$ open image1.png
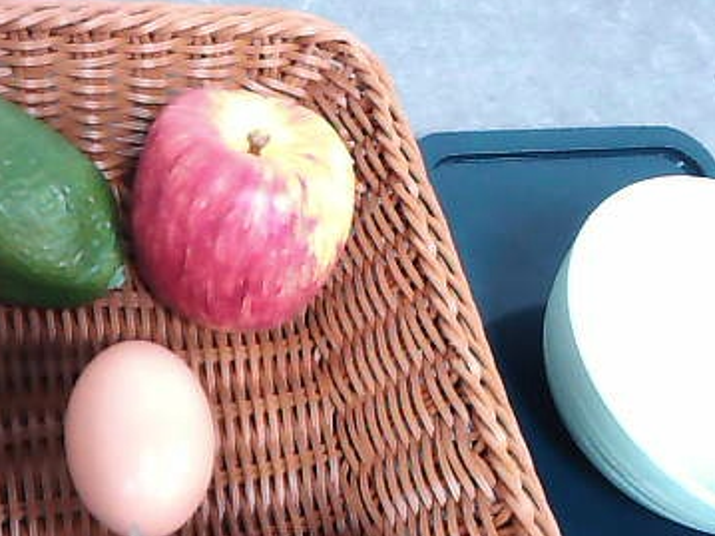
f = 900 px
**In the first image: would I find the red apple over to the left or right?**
Left.

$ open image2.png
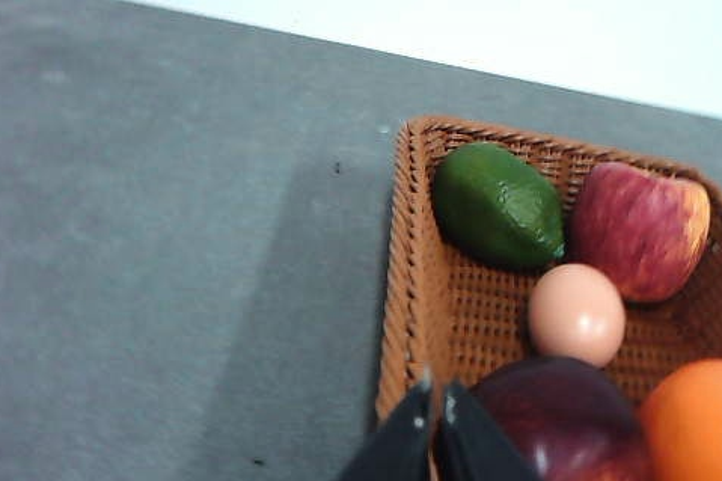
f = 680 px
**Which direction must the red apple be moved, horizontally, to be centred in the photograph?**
Left.

